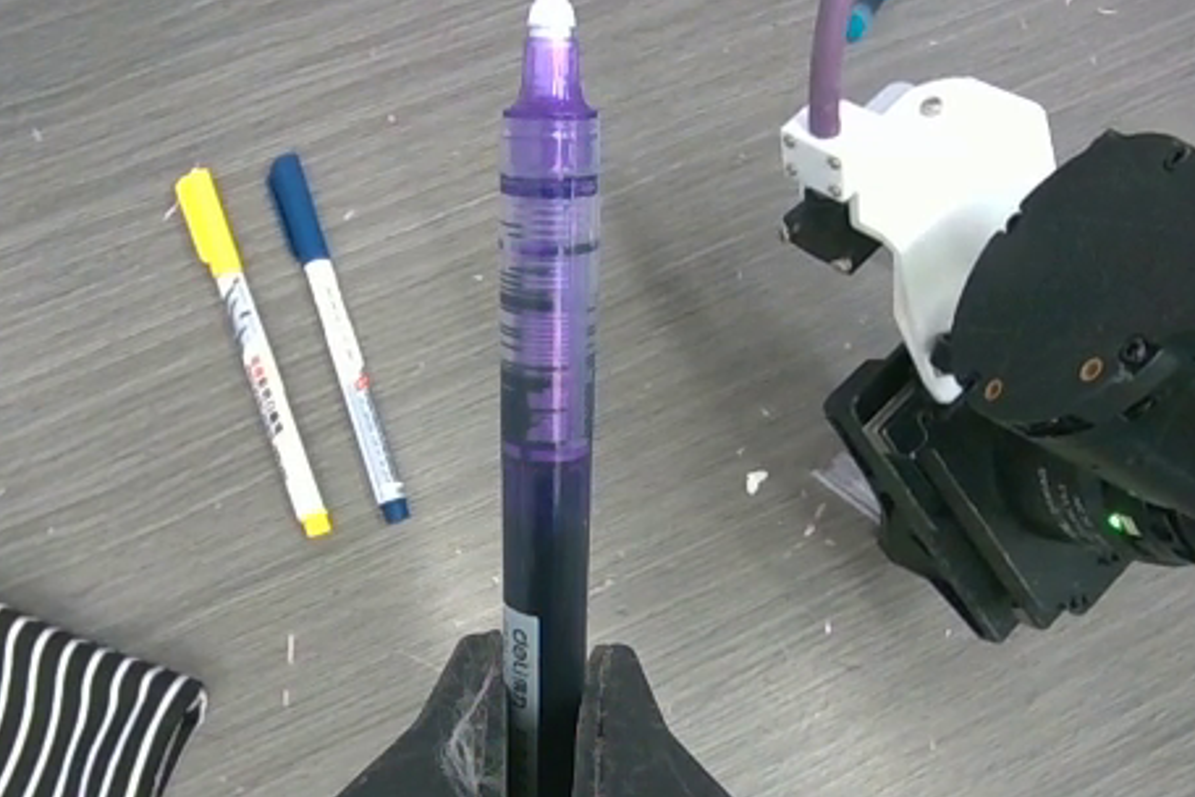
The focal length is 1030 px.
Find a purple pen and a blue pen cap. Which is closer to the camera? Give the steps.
Purple pen: at (551, 129), depth ~ 9.2 cm
Blue pen cap: at (289, 187), depth ~ 37.4 cm
Comparison: 9.2 < 37.4
Closer to the camera: purple pen
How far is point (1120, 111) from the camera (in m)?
0.433
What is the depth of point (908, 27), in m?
0.424
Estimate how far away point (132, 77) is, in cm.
38.0
